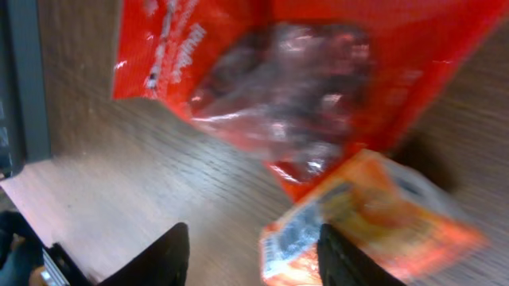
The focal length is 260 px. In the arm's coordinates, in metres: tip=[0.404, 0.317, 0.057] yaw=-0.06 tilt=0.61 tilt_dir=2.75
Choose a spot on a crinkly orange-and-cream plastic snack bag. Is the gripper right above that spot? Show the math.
Crinkly orange-and-cream plastic snack bag: at (396, 215)
Going straight down, the gripper lands at: (282, 210)
Offset right in the picture ~ 0.043 m
Offset up in the picture ~ 0.012 m
Picture right, in the arm's axes = (cos(yaw), sin(yaw)) = (cos(-0.06), sin(-0.06)) = (0.998, -0.060)
Picture up, in the arm's axes = (-sin(yaw), cos(yaw)) = (0.060, 0.998)
Move = offset right * picture right + offset up * picture up = 0.043 * (0.998, -0.060) + 0.012 * (0.060, 0.998) = (0.044, 0.009) m
New position = tip + move = (0.404, 0.317) + (0.044, 0.009) = (0.448, 0.326) m
Length of the move = sqrt(0.044**2 + 0.009**2) = 0.045 m
Lined up (within 0.02 m)? 0.045 >= 0.02, so no
